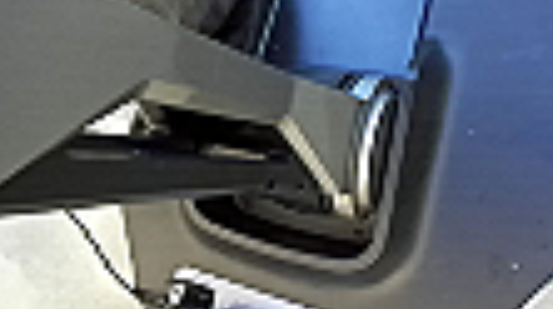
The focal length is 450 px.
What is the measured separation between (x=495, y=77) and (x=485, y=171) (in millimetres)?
80

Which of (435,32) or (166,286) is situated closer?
(435,32)

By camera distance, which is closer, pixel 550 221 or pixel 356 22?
pixel 550 221

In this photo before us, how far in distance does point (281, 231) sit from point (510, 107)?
0.791 ft

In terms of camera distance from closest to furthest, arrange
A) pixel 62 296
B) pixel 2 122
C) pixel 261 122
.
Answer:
1. pixel 2 122
2. pixel 261 122
3. pixel 62 296

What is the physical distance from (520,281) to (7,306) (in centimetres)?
111.6

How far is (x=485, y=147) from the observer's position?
1.155 feet

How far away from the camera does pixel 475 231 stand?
350mm

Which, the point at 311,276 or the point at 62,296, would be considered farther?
the point at 62,296

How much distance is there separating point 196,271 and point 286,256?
13.8cm

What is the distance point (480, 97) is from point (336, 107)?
0.139 m

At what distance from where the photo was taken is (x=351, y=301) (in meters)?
0.400

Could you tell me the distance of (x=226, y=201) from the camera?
1.617ft

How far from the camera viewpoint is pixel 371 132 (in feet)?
1.106

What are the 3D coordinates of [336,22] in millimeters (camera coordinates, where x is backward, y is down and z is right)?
(-477, -142, 64)

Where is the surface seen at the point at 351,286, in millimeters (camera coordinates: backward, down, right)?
(-400, 118, 67)

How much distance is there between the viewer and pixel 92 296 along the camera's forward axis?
3.182 ft

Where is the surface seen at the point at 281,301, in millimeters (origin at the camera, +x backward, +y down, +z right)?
(-445, 144, 6)

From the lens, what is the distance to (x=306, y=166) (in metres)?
0.303

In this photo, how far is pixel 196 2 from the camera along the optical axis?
1.425 feet

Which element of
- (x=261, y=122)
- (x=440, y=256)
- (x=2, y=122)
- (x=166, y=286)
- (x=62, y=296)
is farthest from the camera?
(x=62, y=296)

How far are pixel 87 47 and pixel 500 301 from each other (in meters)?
0.336

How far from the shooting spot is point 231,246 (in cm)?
48.5
